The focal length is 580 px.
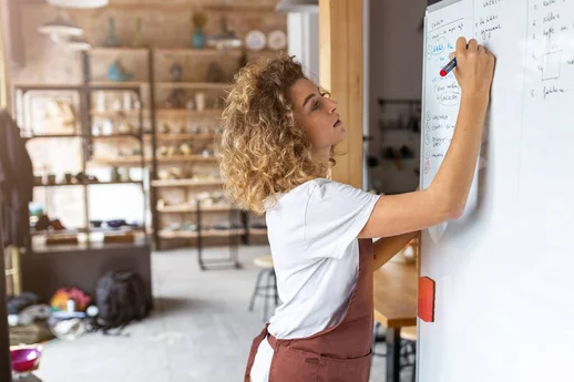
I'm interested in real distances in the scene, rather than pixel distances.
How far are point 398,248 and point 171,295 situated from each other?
4098 mm

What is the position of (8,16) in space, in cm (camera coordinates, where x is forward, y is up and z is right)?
(637, 190, -303)

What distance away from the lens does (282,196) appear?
1.32 m

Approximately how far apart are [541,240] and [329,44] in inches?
44.1

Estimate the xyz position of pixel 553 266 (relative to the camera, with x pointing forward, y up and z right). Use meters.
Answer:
(1.02, -0.13, 0.47)

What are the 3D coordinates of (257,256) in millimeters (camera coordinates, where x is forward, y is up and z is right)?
(6999, -792, -355)

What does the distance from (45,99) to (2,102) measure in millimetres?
2156

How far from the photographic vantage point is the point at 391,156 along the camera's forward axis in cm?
596

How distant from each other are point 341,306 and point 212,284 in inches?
177

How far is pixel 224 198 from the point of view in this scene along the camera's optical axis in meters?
7.60

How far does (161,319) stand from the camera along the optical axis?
182 inches

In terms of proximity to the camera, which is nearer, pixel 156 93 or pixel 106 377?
pixel 106 377

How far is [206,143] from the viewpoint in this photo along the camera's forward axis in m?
7.77

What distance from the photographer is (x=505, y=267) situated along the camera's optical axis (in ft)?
3.80

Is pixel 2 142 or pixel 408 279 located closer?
pixel 408 279

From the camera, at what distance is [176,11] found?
7600mm

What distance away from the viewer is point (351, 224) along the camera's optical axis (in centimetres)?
122

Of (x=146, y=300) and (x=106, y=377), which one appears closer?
(x=106, y=377)

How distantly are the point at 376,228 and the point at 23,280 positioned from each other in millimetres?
4206

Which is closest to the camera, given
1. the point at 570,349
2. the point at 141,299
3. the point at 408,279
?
the point at 570,349

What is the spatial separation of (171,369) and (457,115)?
2912 mm

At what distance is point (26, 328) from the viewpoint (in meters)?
4.22

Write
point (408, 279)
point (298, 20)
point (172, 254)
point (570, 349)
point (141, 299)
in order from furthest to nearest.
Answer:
1. point (172, 254)
2. point (298, 20)
3. point (141, 299)
4. point (408, 279)
5. point (570, 349)
